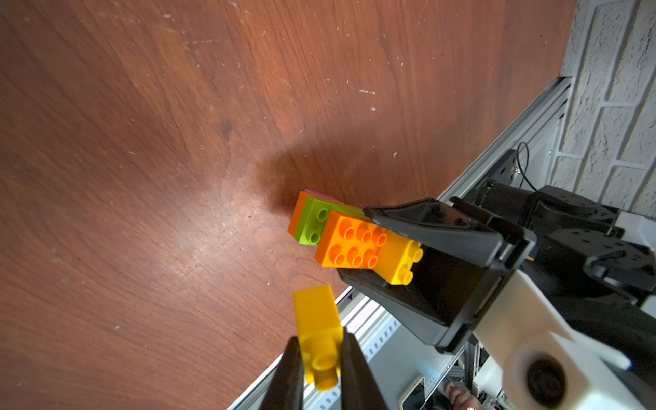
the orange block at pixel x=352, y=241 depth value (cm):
14.2
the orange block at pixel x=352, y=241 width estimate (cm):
3.0
